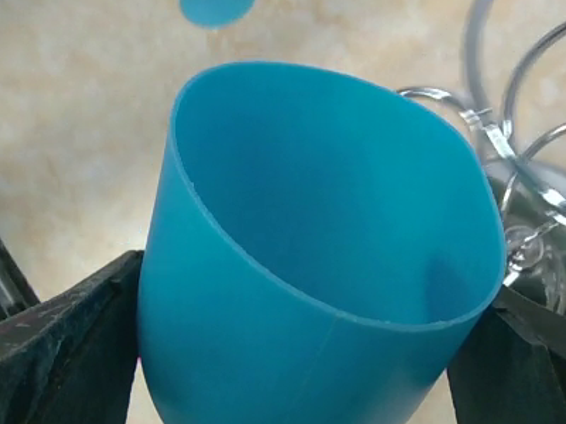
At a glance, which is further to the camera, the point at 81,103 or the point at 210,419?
the point at 81,103

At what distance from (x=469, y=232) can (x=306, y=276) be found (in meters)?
0.055

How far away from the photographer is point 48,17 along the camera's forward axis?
21.45 inches

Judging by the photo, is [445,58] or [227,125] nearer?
[227,125]

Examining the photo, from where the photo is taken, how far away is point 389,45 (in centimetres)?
46.8

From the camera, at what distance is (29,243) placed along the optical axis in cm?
46.3

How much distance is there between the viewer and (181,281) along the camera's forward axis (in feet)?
0.329

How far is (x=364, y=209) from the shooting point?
157 mm

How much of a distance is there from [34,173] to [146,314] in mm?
418

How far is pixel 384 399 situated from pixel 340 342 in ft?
0.069

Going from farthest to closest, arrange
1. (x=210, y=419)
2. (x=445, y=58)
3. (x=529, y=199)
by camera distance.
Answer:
1. (x=445, y=58)
2. (x=529, y=199)
3. (x=210, y=419)

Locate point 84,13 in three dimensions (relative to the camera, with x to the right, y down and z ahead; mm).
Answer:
(-193, -193, 539)

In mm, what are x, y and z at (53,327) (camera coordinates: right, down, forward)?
(-39, 19, 96)

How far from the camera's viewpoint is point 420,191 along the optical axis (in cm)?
14.5

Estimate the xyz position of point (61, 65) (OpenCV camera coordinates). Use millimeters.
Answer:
(-207, -137, 522)

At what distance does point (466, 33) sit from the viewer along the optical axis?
45.3cm

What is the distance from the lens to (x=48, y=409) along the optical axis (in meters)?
0.091

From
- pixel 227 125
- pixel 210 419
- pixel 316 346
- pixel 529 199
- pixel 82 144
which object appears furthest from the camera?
pixel 82 144

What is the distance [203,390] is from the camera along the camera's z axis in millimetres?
107

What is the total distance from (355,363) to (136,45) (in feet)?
1.582

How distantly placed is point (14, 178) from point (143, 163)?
117mm
